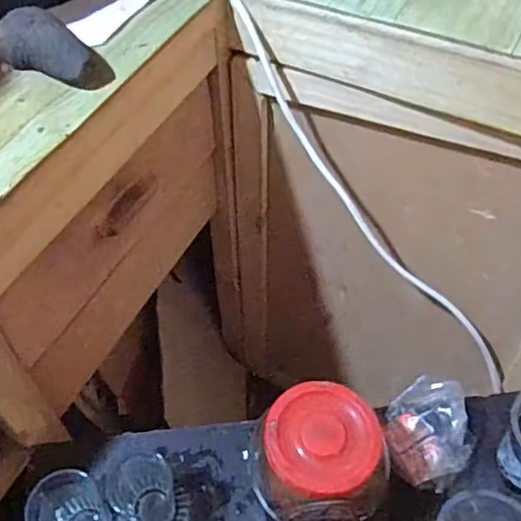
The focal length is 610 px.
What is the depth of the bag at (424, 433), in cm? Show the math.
Endpoints: (425, 375), (425, 489)
Real span ≈ 12.2 cm
Span in the image = 489 - 375 = 114 px
Depth = focal length · real span / span in the image = 610 · 12.2 / 114 = 65.3 cm
